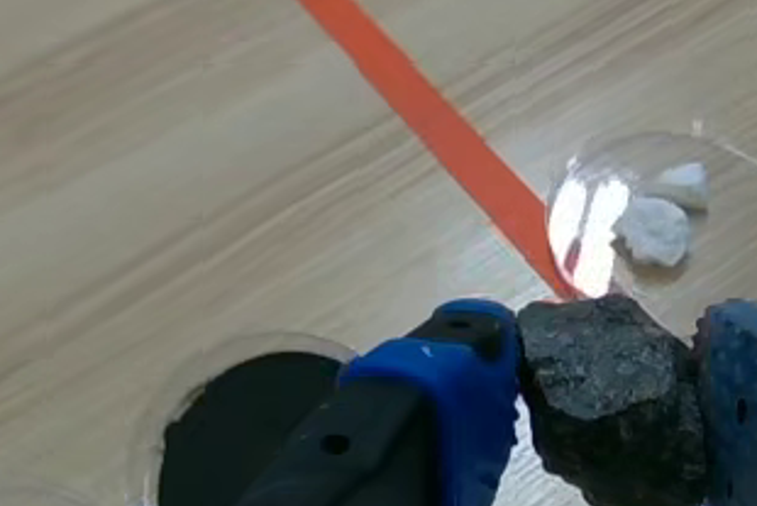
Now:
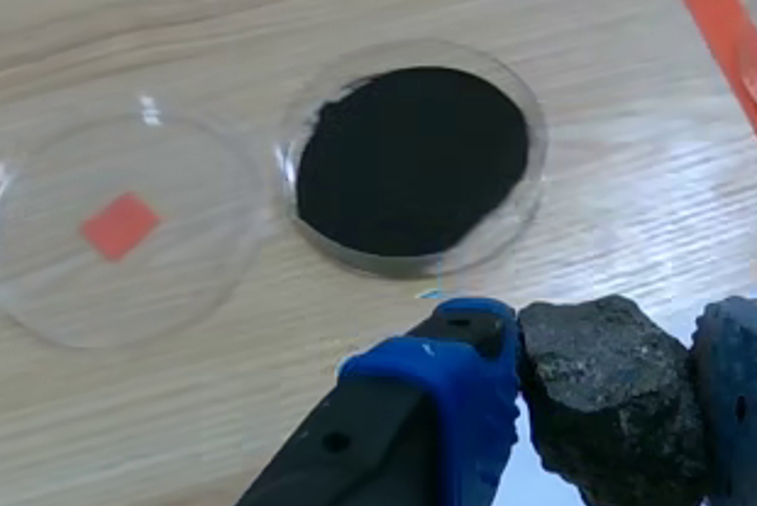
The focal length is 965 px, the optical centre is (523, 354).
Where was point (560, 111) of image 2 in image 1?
hidden
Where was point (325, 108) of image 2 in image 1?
[169, 430]
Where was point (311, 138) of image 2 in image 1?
[162, 466]
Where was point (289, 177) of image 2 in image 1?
out of view
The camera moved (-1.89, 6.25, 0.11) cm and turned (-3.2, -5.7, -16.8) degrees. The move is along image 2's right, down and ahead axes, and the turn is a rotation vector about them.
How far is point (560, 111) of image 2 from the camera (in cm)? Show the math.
Same point in image 1: hidden, so can't triangulate
Estimated depth ≈ 33.2 cm
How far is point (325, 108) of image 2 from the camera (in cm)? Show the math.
Same point in image 1: (169, 430)
Lens distortion: small
Corrected for the turn = (169, 430) rotated by (3.2, 5.7, 16.8) degrees = (274, 287)
Shift in y = 287 - 108 = 179 px
Pixels from centre = 287 - 354 = -67 px
Depth = (focal length * move down - pixels from centre * move ahead) / shift = (965 * 6.25 - (-67) * 0.11) / 179 = (6031.25 - (-7.37)) / 179 = 6038.62 / 179 = 33.7 cm
